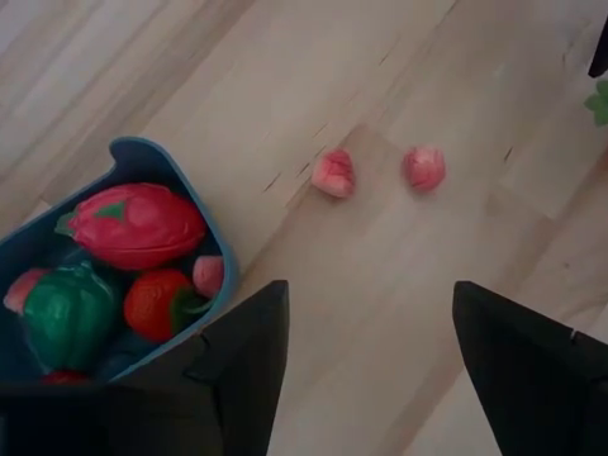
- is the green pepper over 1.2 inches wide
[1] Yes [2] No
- 1
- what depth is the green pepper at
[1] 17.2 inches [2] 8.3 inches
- 2
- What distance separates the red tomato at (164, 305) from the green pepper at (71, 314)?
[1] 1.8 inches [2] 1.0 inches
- 1
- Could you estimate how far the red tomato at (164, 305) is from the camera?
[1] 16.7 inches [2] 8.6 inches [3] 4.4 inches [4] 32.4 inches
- 2
